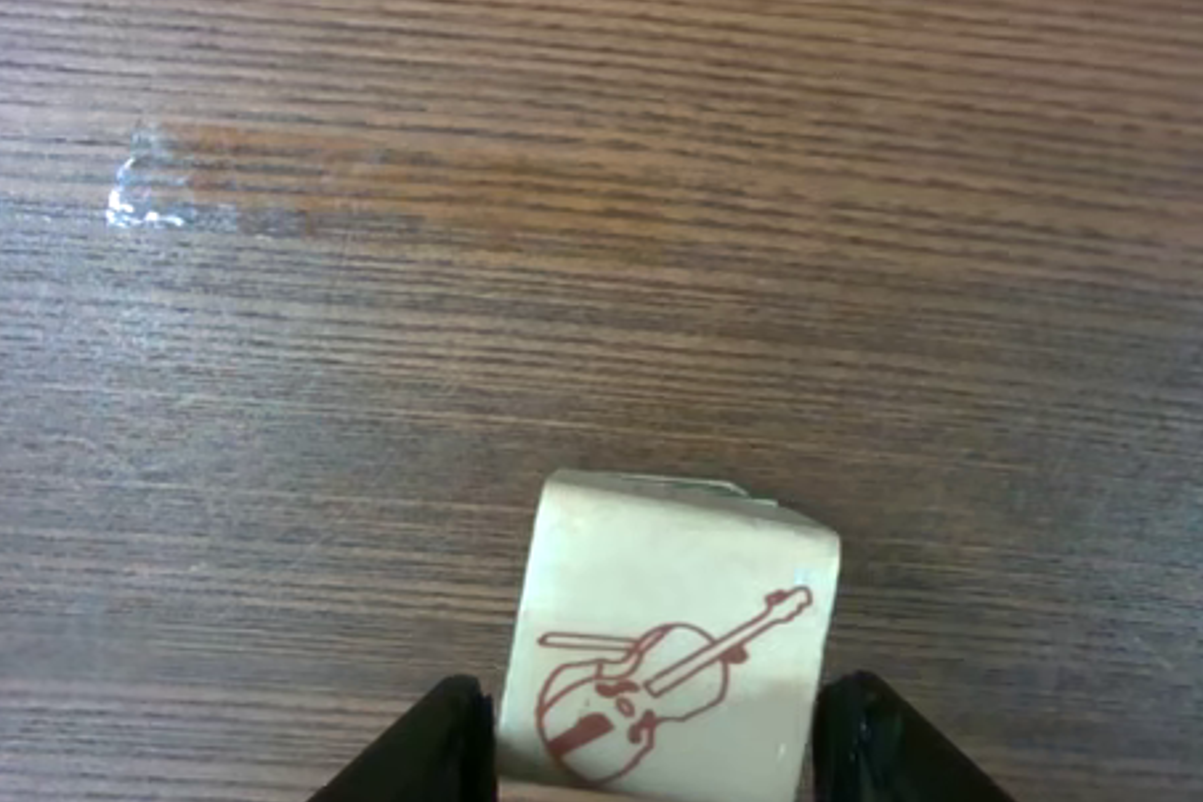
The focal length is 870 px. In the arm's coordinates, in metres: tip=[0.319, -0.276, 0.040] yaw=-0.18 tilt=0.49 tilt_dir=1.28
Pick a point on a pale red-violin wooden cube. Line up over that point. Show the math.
Pale red-violin wooden cube: pixel (667, 651)
Going straight down, the gripper lands at: (659, 721)
Offset right in the picture ≈ 0.000 m
Offset up in the picture ≈ 0.009 m
Picture right, in the arm's axes = (cos(yaw), sin(yaw)) = (cos(-0.18), sin(-0.18)) = (0.984, -0.179)
Picture up, in the arm's axes = (-sin(yaw), cos(yaw)) = (0.179, 0.984)
Move = offset right × picture right + offset up × picture up = 0.000 × (0.984, -0.179) + 0.009 × (0.179, 0.984) = (0.002, 0.009) m
Goal = tip + move = (0.319, -0.276) + (0.002, 0.009) = (0.321, -0.267) m
Length of the move = √(0.002² + 0.009²) = 0.009 m
Lined up already (within 0.02 m)? 0.009 < 0.02, so yes
